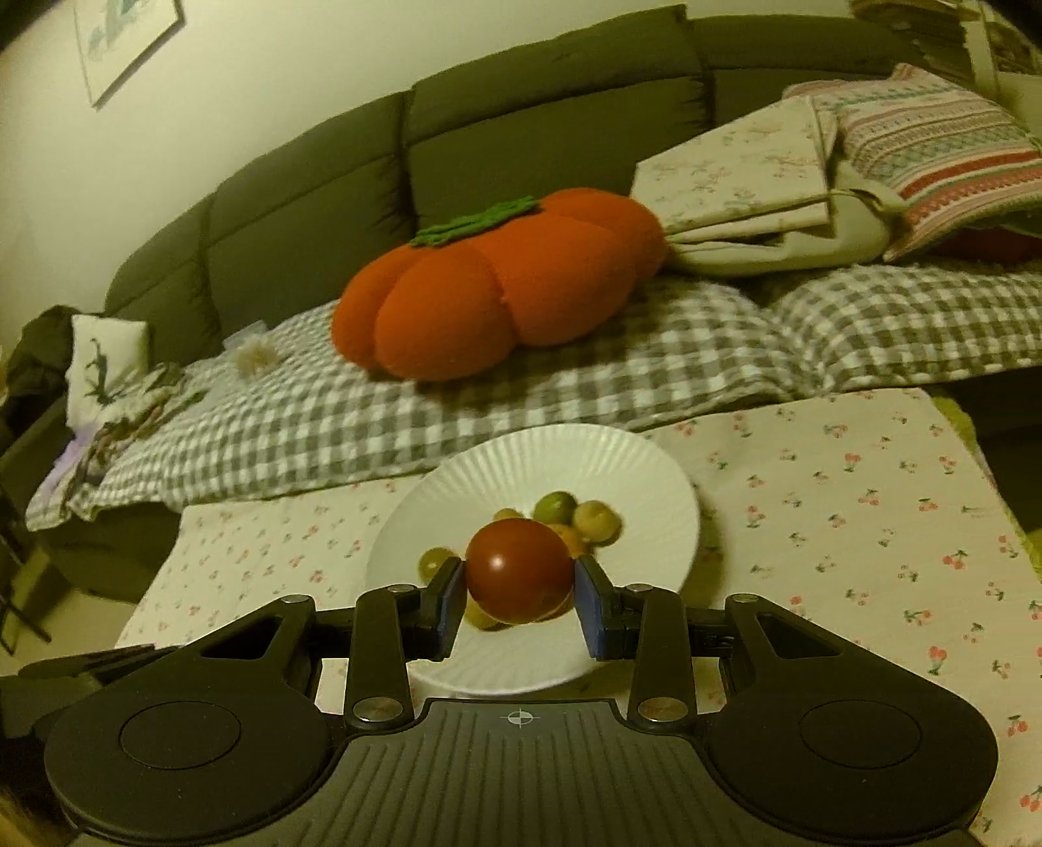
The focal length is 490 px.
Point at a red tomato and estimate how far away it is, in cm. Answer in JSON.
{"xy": [519, 565], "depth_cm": 13.1}
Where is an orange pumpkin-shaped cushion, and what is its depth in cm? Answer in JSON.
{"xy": [537, 281], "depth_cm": 37.2}
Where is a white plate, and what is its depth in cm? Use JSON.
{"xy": [594, 462], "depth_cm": 33.5}
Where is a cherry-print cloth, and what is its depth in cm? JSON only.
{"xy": [852, 510], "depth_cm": 25.8}
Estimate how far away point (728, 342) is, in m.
0.38
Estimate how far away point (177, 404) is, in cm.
79.9
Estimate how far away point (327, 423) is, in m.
0.46
